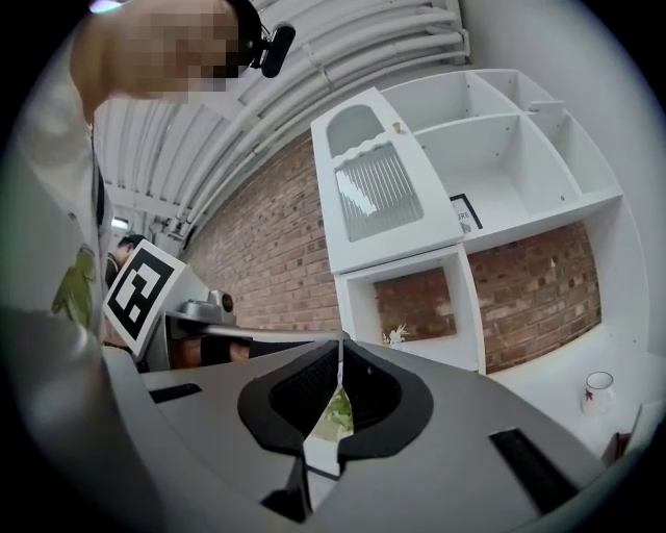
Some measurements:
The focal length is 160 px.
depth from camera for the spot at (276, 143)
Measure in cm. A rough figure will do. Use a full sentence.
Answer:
In this image, the depth of the spot at (276, 143) is roughly 111 cm.
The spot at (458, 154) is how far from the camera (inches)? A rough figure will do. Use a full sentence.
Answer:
The spot at (458, 154) appears at a camera distance of 15 in.
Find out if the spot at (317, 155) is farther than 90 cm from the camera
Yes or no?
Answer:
no
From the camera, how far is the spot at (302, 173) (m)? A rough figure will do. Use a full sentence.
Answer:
Looking through the camera, the spot at (302, 173) is about 0.97 m away.
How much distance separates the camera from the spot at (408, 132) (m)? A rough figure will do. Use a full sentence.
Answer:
The estimated depth of the spot at (408, 132) from the camera is 0.33 m.
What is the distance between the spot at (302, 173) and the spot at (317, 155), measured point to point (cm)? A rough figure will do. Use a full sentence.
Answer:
The spot at (302, 173) and the spot at (317, 155) sit about 59 cm from each other.
